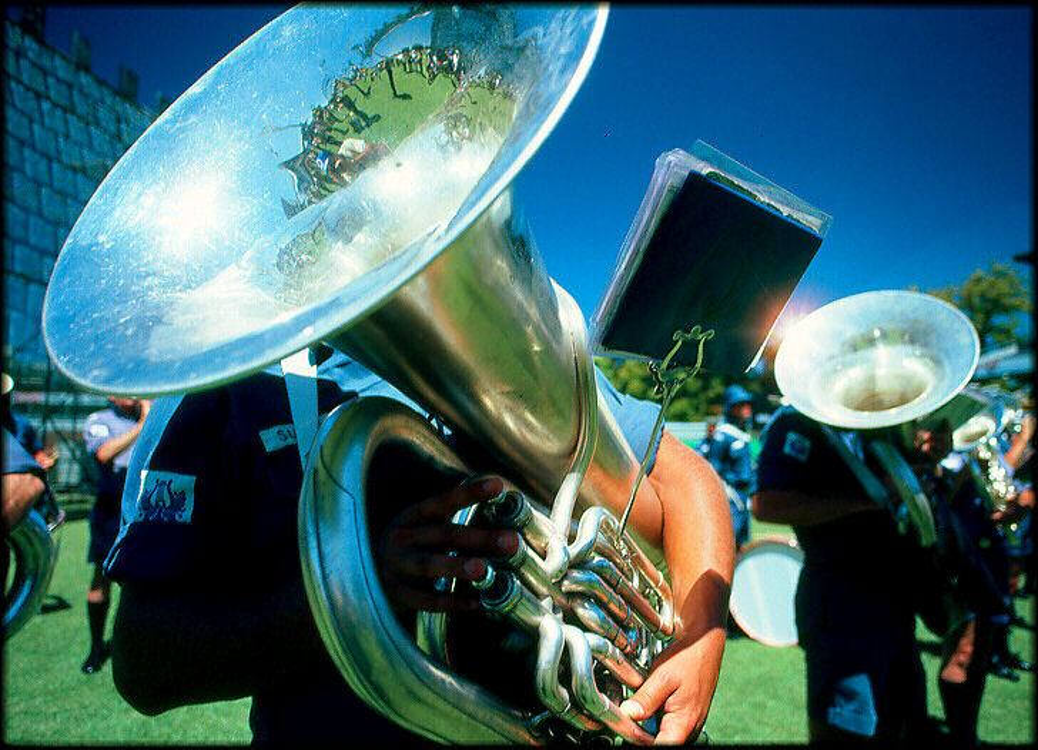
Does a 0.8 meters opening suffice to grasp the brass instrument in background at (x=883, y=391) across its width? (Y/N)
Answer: Y
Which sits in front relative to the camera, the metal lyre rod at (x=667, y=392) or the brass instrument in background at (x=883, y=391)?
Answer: the metal lyre rod
